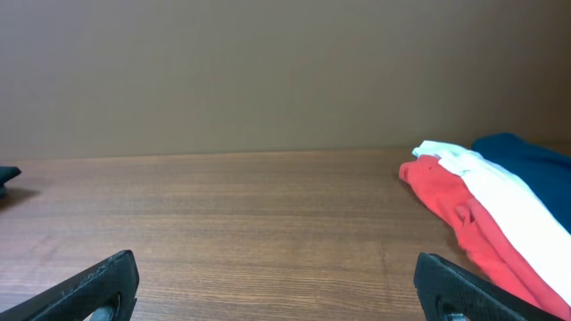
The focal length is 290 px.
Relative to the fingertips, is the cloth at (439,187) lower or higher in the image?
higher
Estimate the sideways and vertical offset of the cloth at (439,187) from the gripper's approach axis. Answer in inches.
8.8 in right and 5.4 in down
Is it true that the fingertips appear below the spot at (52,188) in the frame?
yes
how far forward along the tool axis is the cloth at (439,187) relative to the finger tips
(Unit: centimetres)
29.1 cm
